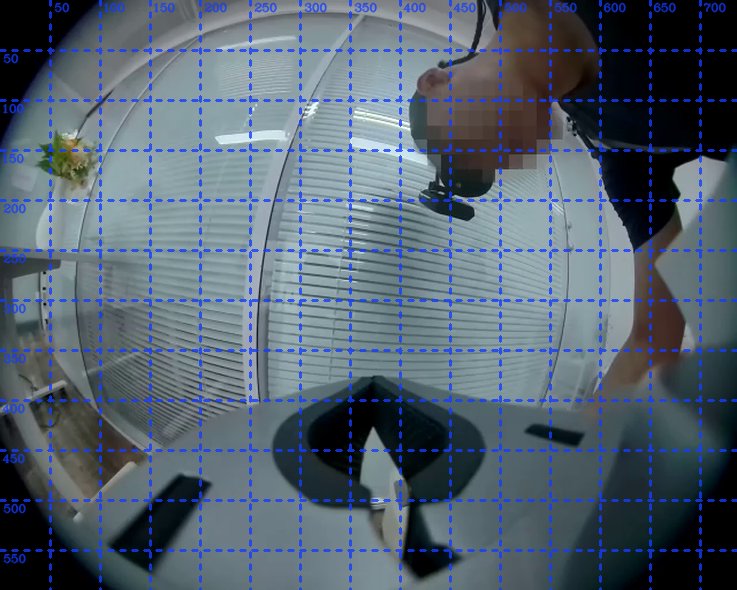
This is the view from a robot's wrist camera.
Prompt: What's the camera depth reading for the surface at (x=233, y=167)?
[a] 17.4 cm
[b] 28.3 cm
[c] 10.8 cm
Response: b

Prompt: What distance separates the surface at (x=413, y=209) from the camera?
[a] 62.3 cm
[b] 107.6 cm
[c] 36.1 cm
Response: c

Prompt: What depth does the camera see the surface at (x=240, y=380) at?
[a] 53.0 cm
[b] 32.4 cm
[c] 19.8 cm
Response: b

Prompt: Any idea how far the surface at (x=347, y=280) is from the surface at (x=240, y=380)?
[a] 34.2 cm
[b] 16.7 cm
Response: a

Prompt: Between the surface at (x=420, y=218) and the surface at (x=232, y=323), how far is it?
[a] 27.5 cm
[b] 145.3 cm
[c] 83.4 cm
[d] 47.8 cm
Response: d

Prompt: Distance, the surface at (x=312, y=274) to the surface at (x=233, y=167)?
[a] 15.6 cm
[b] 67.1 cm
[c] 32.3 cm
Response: c

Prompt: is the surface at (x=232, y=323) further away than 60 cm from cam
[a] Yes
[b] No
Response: b

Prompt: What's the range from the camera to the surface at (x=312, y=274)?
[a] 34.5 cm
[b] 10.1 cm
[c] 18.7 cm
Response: a

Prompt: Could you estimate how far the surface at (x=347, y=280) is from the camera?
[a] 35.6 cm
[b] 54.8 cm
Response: a

